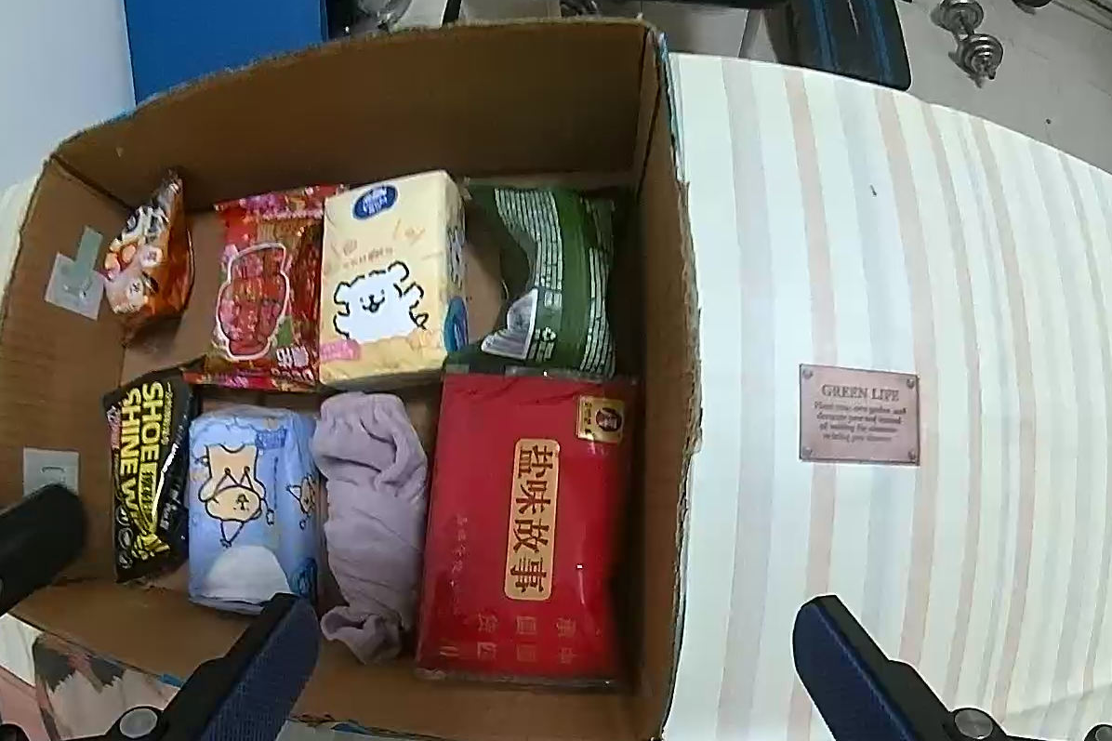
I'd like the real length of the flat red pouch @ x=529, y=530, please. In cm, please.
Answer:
11.0cm
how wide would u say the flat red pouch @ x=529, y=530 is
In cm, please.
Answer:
6.8cm
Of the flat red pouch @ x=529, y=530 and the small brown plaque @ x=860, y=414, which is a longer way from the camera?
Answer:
the small brown plaque
